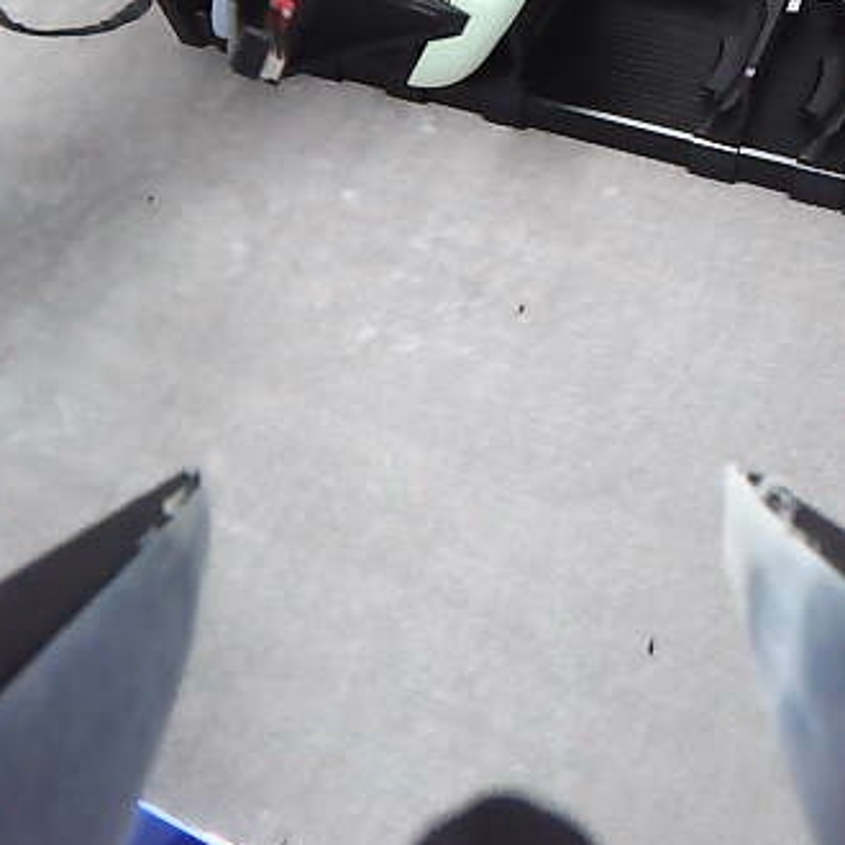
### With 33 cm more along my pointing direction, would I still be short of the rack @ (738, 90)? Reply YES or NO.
YES

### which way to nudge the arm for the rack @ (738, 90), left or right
right

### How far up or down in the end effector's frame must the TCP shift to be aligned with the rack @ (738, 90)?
down by 4.2 cm

